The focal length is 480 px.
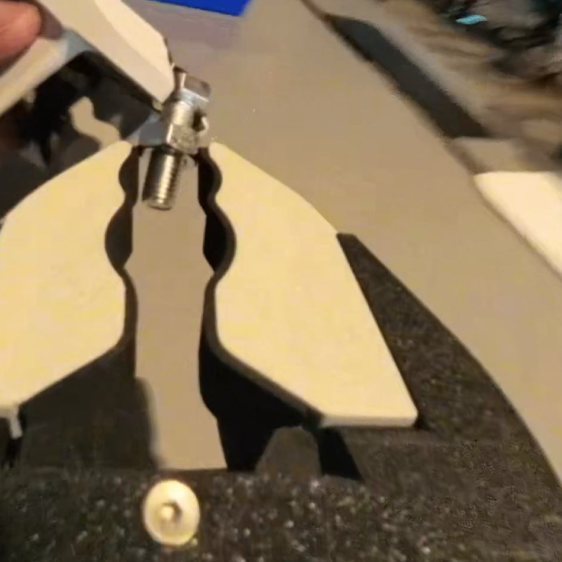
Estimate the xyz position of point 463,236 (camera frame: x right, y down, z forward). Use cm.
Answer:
(13.2, -4.1, 40.5)

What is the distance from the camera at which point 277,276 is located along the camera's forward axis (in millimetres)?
85

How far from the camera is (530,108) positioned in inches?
139.32

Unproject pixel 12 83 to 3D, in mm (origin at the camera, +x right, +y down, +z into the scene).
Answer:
(-77, -57, 117)

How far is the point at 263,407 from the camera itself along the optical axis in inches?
2.92

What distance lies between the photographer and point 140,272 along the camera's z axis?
0.238m

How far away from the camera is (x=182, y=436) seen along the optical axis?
0.676 feet

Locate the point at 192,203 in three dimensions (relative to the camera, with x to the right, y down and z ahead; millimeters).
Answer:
(-54, -48, 285)

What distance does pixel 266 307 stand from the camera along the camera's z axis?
0.263ft

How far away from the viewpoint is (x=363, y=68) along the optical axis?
0.543m

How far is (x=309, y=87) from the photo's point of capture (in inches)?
17.84

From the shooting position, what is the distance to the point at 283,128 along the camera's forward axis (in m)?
0.385
